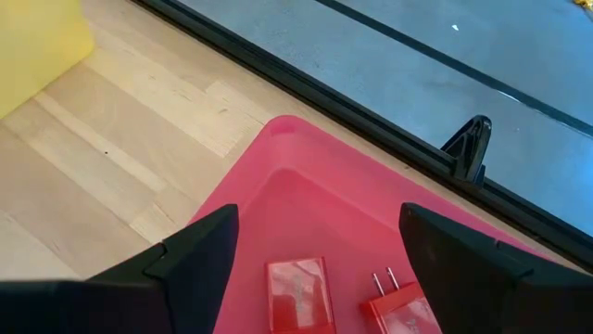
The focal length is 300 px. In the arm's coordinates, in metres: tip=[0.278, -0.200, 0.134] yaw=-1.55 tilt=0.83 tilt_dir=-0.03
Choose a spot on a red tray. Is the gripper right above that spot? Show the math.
Red tray: pixel (320, 198)
Spot straight below the gripper: (300, 269)
Gap right in the image ≈ 0.019 m
Gap up in the image ≈ 0.066 m
Image right, in the arm's axes = (cos(yaw), sin(yaw)) = (cos(-1.55), sin(-1.55)) = (0.021, -1.000)
Image up, in the arm's axes = (-sin(yaw), cos(yaw)) = (1.000, 0.021)
Move = gap right × image right + gap up × image up = 0.019 × (0.021, -1.000) + 0.066 × (1.000, 0.021) = (0.066, -0.018) m
Goal = tip + move = (0.278, -0.200) + (0.066, -0.018) = (0.344, -0.218) m
Length of the move = √(0.066² + (-0.018)²) = 0.068 m
Lined up (within 0.02 m)? 0.068 ≥ 0.02, so no
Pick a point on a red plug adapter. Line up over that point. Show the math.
Red plug adapter: pixel (299, 301)
Spot straight below the gripper: (300, 269)
Gap right in the image ≈ -0.001 m
Gap up in the image ≈ -0.022 m
Image right, in the arm's axes = (cos(yaw), sin(yaw)) = (cos(-1.55), sin(-1.55)) = (0.021, -1.000)
Image up, in the arm's axes = (-sin(yaw), cos(yaw)) = (1.000, 0.021)
Move = gap right × image right + gap up × image up = -0.001 × (0.021, -1.000) + (-0.022) × (1.000, 0.021) = (-0.022, 0.001) m
Goal = tip + move = (0.278, -0.200) + (-0.022, 0.001) = (0.256, -0.199) m
Length of the move = √((-0.022)² + 0.001²) = 0.022 m
Lined up to begin with (within 0.02 m)? 0.022 ≥ 0.02, so no
